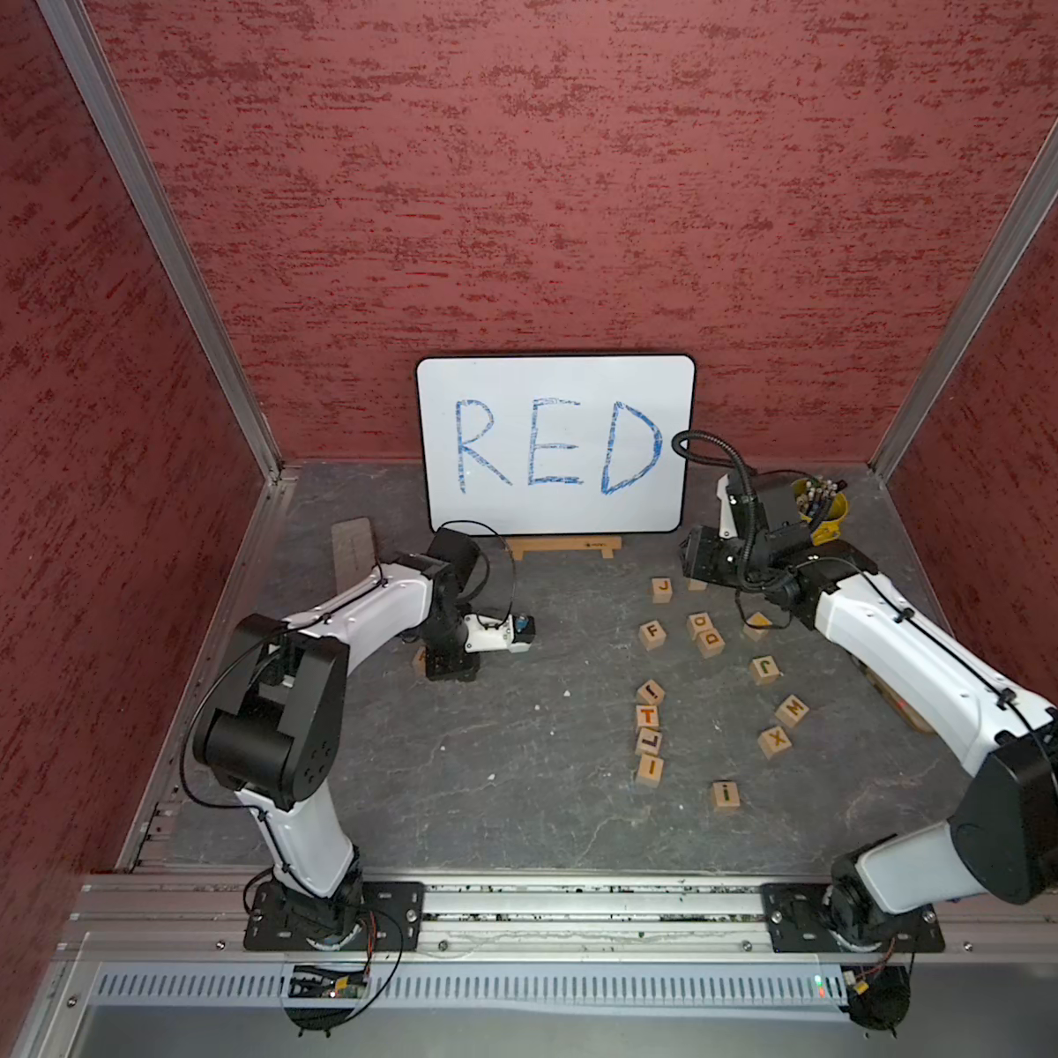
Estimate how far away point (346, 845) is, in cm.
66.1
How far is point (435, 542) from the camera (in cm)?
80.1
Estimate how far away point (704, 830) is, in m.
0.824
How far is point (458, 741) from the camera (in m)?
0.891
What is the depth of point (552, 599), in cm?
104.3
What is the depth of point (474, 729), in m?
0.905
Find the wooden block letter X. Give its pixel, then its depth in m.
(771, 742), 0.867 m
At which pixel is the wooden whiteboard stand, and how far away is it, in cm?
(519, 546), 104.6 cm
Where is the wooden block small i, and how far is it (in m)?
(726, 794), 0.823 m
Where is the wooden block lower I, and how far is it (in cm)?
(651, 766), 84.3 cm
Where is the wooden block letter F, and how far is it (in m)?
(653, 636), 0.967 m
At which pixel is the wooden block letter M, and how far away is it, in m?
(793, 709), 0.899 m
